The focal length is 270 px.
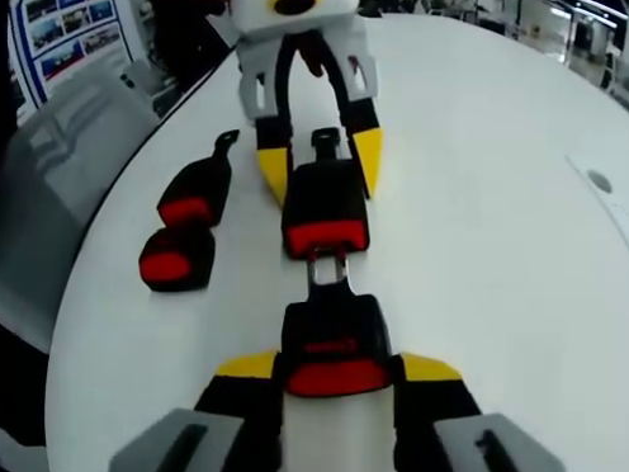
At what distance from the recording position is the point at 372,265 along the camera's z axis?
0.16 metres

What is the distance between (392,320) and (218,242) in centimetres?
13.4

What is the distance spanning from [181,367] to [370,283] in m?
0.13

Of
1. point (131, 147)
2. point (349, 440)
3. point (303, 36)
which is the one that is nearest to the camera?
point (349, 440)

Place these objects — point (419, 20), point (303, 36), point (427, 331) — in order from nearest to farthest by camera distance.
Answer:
point (427, 331), point (303, 36), point (419, 20)

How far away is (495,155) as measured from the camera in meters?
0.21

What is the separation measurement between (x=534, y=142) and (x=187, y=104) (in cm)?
56.5

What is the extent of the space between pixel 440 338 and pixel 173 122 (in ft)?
1.57

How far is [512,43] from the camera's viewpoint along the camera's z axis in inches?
24.59

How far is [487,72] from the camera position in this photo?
0.36 metres

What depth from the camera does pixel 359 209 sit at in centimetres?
15.0

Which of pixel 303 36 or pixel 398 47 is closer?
pixel 303 36

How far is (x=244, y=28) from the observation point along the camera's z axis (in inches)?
5.04

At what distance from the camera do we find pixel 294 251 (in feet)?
0.52

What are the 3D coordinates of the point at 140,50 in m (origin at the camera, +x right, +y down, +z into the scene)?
(-1.530, -1.586, 1.511)

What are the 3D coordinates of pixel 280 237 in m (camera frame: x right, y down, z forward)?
(-0.023, 0.001, 0.185)

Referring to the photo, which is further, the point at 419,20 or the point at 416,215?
the point at 419,20

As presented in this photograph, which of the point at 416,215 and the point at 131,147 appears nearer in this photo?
the point at 416,215

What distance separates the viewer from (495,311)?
4.91 inches

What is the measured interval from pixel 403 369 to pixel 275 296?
0.298 feet

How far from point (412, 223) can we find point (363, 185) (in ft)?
0.14

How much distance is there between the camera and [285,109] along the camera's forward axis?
16.9 cm

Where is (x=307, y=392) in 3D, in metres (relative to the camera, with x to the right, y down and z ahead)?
(-0.004, 0.068, 0.102)
